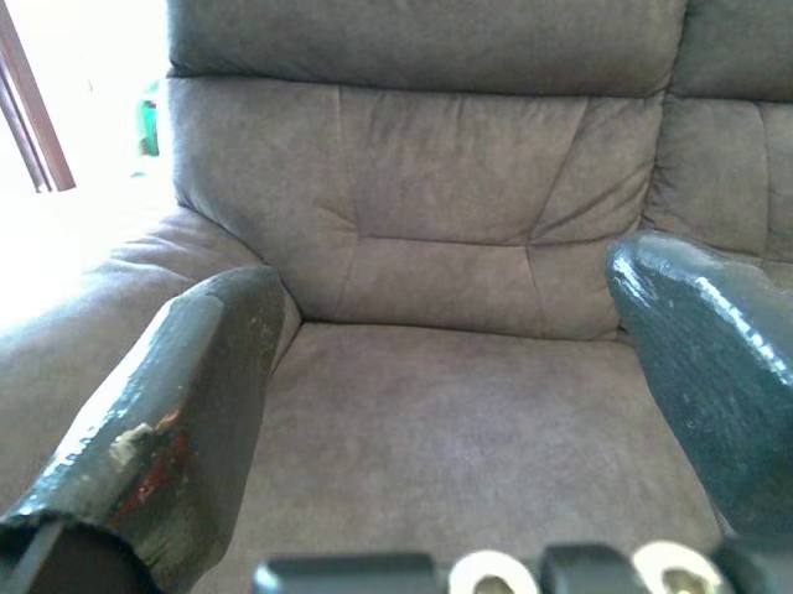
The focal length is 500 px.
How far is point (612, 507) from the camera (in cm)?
43.5
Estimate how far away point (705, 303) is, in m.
0.069
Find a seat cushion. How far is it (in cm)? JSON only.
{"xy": [447, 444], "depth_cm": 48.6}
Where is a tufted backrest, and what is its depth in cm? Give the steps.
Location: (436, 163)
Edges: (175, 169), (652, 169)
Apparent size = 652 - 175 = 477 px
True size: about 63.4 cm
Depth = focal length * true size / apparent size = 500 * 63.4 / 477 = 66.5 cm
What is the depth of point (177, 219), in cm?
68.9
